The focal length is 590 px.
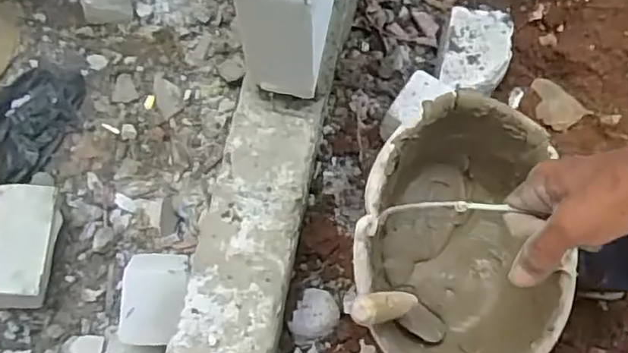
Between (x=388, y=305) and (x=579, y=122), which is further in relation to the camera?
(x=579, y=122)

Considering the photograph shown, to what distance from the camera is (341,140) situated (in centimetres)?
105.8

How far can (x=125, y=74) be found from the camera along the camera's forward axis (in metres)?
1.34

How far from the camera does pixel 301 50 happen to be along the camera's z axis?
0.79m

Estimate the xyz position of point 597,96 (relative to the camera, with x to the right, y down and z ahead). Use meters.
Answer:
(0.558, -0.159, 1.140)

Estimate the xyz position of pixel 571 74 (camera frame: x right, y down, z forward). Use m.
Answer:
(0.515, -0.204, 1.161)

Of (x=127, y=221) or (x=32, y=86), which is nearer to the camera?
(x=127, y=221)

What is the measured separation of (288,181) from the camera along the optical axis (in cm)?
88.4

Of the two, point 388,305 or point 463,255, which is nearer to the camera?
point 388,305

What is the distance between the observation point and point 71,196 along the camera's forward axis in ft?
3.91

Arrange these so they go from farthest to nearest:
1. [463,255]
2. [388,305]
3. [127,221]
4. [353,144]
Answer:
1. [127,221]
2. [353,144]
3. [463,255]
4. [388,305]

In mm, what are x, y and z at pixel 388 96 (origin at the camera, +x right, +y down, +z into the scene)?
(142, -151, 1122)

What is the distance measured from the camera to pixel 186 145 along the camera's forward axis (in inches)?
50.23

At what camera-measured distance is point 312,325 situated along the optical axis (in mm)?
922

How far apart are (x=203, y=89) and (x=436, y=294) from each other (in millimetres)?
770

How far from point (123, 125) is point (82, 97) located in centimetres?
10.8

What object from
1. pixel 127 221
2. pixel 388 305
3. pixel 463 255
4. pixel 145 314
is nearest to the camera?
pixel 388 305

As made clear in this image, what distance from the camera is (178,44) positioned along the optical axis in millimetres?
1392

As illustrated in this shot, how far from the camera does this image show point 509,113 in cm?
68.9

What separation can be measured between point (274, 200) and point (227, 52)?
2.001ft

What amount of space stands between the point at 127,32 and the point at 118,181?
0.38 m

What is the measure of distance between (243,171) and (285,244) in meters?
0.13

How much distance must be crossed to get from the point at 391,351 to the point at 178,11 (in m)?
1.06
